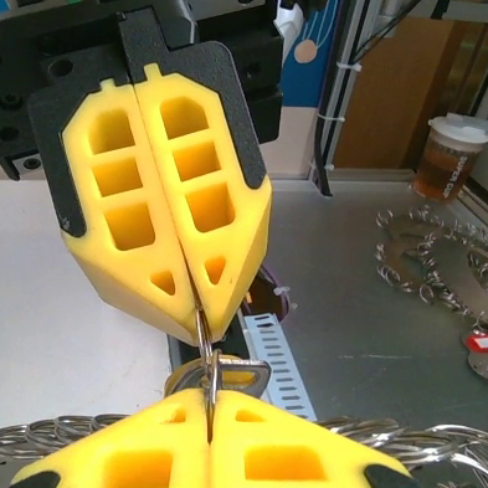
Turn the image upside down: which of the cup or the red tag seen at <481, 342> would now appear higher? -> The red tag.
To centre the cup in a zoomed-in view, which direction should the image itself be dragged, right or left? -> Left.
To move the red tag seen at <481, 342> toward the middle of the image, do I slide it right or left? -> Left.
